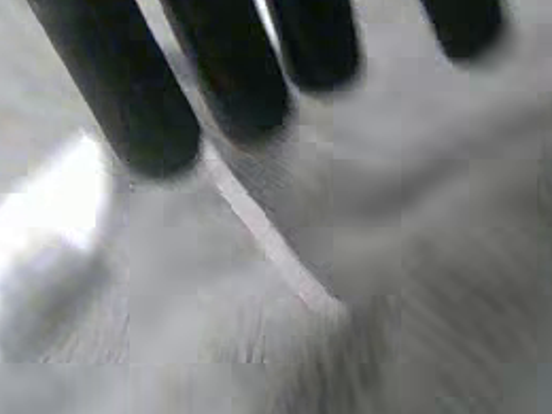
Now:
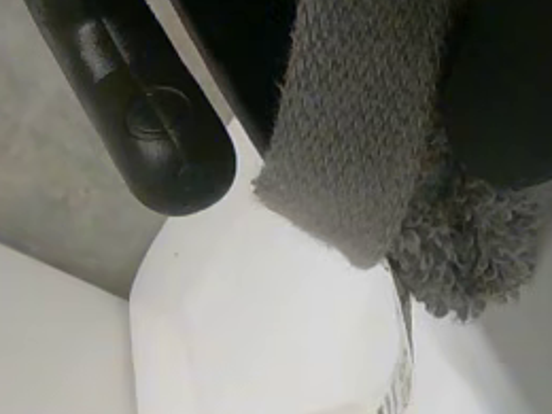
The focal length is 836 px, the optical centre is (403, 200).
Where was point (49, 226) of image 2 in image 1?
out of view
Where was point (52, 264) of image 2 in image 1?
out of view
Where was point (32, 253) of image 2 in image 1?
out of view
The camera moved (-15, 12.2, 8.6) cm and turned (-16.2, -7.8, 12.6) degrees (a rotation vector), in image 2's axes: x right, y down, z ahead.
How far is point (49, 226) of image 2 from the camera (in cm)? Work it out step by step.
In image 1: out of view, so can't triangulate
Depth ≈ 64.9 cm
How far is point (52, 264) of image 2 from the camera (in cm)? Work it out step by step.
In image 1: out of view, so can't triangulate
Depth ≈ 66.0 cm
